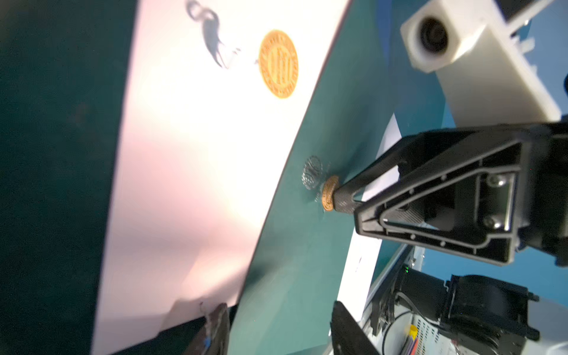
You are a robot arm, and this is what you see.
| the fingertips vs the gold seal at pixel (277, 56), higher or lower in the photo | lower |
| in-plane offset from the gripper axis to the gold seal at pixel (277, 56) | left: 0.001 meters, up: 0.099 meters |
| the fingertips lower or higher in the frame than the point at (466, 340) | higher |
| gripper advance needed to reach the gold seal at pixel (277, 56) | 0.042 meters |
